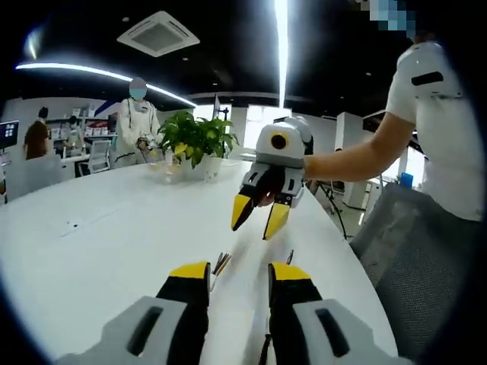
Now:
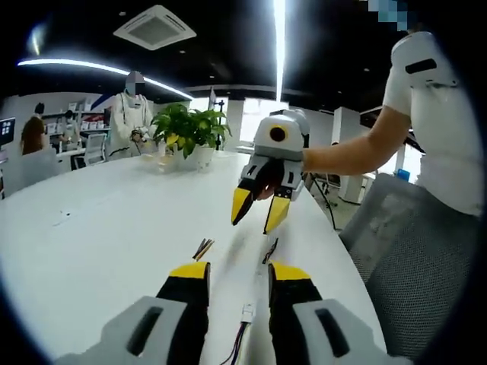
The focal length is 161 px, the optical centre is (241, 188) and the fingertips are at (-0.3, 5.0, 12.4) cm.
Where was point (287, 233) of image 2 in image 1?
[288, 239]
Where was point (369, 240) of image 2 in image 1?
[375, 245]
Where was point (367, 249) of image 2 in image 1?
[374, 253]
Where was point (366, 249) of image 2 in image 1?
[373, 254]
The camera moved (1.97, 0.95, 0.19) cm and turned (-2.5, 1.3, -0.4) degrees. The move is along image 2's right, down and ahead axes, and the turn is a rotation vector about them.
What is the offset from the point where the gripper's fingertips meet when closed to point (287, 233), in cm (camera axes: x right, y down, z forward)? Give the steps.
In image 1: (288, 239)
Lens distortion: small
Corrected for the turn = (288, 239) rotated by (2.5, -1.3, 0.4) degrees = (283, 231)
Parallax in x = 283 − 287 = -4 px, too small to triangulate
Depth by eye ≈ 29.6 cm
Right of the camera ≈ 9.0 cm
Down from the camera ≈ 8.9 cm
From the fingertips = (right, down, depth) − fingertips = (9.0, 8.9, 29.6) − (-0.3, 5.0, 12.4) = (9.3, 3.9, 17.2) cm
Would the fingertips close on that exact spot? no
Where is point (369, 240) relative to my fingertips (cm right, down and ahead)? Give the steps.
In image 1: (375, 245)
Lens distortion: too large to triangulate
Depth by eye ≈ 21.9 cm
Right of the camera ≈ 24.2 cm
Down from the camera ≈ 9.9 cm
From the fingertips = (right, down, depth) − fingertips = (24.2, 9.9, 21.9) − (-0.3, 5.0, 12.4) = (24.5, 4.9, 9.5) cm
Would the fingertips close on that exact spot? no
